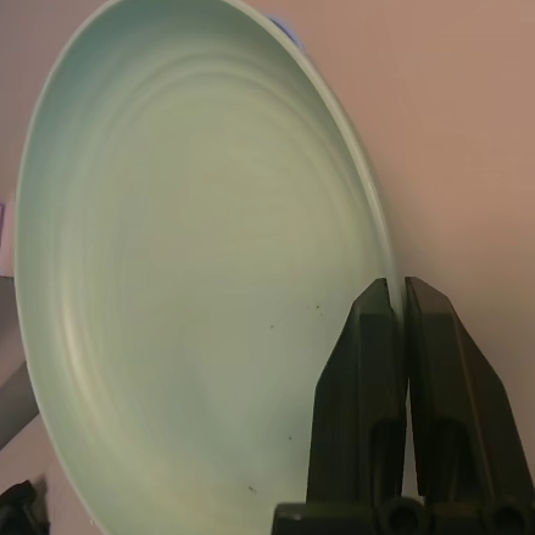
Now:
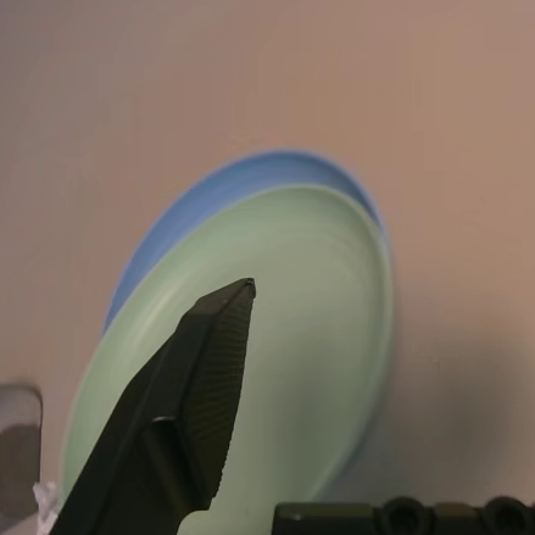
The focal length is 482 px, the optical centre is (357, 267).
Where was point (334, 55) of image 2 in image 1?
out of view
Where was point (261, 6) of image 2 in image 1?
out of view
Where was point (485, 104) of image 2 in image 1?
out of view
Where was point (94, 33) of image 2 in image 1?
out of view
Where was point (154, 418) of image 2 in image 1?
on the gripper
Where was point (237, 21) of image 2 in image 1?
out of view
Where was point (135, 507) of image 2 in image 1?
on the gripper
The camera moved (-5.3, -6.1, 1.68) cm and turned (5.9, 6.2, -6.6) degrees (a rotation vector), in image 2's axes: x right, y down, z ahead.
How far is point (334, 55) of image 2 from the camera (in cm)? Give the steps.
Match in image 1: out of view, so can't triangulate
Depth: about 32.8 cm
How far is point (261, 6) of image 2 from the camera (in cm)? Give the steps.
Match in image 1: out of view, so can't triangulate
Depth: about 38.8 cm
